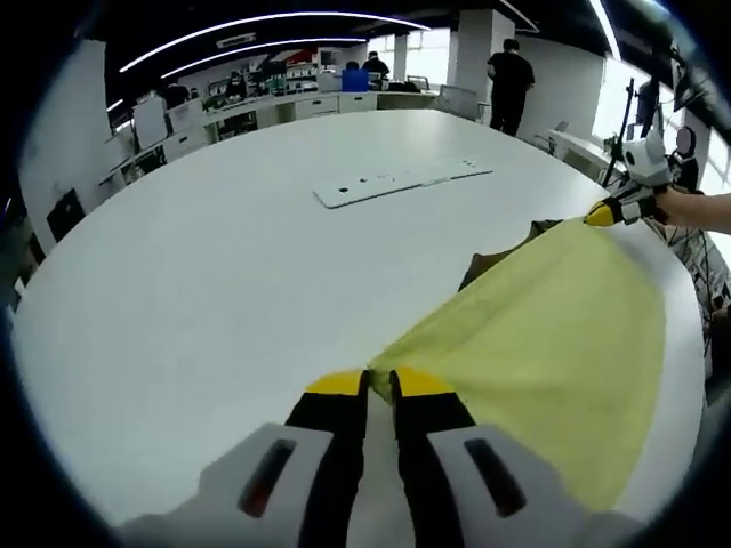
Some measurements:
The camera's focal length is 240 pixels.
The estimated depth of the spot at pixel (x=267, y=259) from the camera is 19 cm.
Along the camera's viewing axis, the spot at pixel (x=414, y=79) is 322 cm out.
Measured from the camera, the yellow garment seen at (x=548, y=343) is 13 cm away.
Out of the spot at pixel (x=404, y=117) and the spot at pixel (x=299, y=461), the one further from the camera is the spot at pixel (x=404, y=117).
